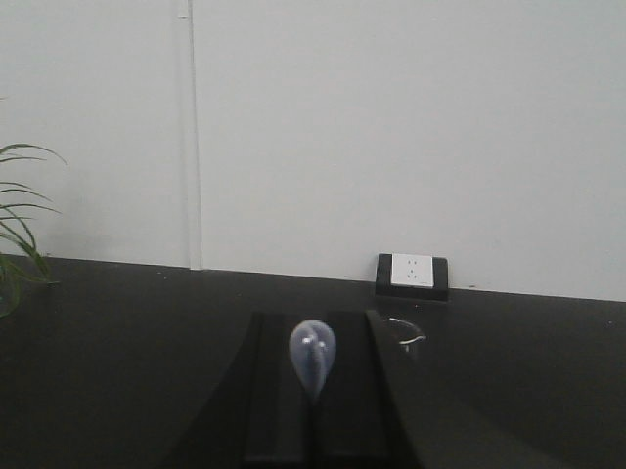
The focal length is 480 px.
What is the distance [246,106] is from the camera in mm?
1064

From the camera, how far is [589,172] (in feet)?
3.180

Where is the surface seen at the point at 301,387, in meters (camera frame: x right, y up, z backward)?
(-0.002, -0.032, -0.091)

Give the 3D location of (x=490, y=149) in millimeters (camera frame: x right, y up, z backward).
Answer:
(368, 145, -995)

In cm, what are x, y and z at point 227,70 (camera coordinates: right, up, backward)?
(-18.4, 32.8, -105.8)

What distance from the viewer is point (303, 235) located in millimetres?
1100

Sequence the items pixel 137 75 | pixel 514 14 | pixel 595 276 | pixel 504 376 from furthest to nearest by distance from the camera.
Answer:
pixel 137 75 > pixel 595 276 > pixel 514 14 > pixel 504 376

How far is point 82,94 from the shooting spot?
3.685 ft

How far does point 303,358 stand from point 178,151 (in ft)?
3.514

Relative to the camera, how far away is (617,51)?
0.923 meters

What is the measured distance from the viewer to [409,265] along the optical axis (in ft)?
3.398

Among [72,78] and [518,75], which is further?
[72,78]

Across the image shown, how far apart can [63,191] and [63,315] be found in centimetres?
41.7

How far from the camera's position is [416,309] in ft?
3.096

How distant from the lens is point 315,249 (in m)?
1.102

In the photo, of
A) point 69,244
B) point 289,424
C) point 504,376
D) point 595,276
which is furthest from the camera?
point 69,244

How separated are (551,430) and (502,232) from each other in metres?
0.518

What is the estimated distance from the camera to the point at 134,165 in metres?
1.132

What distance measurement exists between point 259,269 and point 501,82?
658 mm

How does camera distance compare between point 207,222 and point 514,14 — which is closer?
point 514,14

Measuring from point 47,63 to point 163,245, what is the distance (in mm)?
499

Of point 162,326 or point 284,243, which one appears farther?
point 284,243

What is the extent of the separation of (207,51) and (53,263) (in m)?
0.637
